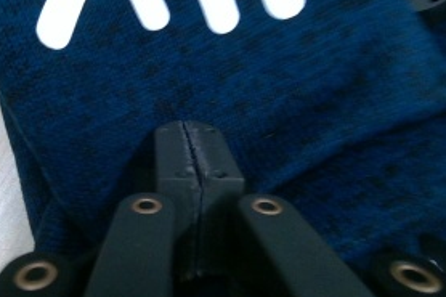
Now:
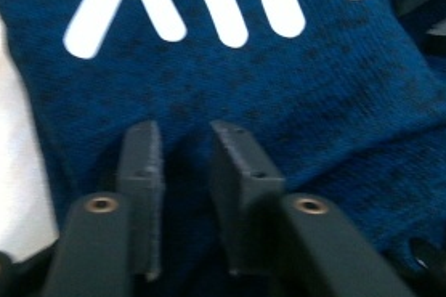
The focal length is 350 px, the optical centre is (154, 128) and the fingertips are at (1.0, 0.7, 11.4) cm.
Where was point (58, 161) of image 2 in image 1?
[36, 165]
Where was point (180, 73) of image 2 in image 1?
[165, 65]
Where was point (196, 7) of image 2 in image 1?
out of view
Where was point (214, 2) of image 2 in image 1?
out of view
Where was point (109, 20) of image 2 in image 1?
[84, 3]
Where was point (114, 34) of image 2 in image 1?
[90, 19]
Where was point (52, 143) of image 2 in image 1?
[28, 146]
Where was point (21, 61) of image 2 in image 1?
out of view
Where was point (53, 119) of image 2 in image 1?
[29, 120]
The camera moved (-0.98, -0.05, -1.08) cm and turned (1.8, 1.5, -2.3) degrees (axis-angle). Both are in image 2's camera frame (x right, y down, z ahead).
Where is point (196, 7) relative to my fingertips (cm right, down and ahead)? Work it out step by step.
Match in image 1: out of view, so can't triangulate
Estimated depth ≈ 15.7 cm
Right of the camera = (x - centre x) × depth / focal length = (196 - 154) × 15.7 / 350 = 1.9 cm
Down from the camera = (y - centre y) × depth / focal length = (7 - 128) × 15.7 / 350 = -5.4 cm
Offset = (right, down, depth) - fingertips = (1.9, -5.4, 15.7) - (1.0, 0.7, 11.4) = (0.9, -6.1, 4.3) cm
Between the fingers? no
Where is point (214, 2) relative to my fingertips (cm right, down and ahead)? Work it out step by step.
Match in image 1: out of view, so can't triangulate
Estimated depth ≈ 16.1 cm
Right of the camera = (x - centre x) × depth / focal length = (214 - 154) × 16.1 / 350 = 2.8 cm
Down from the camera = (y - centre y) × depth / focal length = (2 - 128) × 16.1 / 350 = -5.8 cm
Offset = (right, down, depth) - fingertips = (2.8, -5.8, 16.1) - (1.0, 0.7, 11.4) = (1.8, -6.5, 4.7) cm
Between the fingers? no
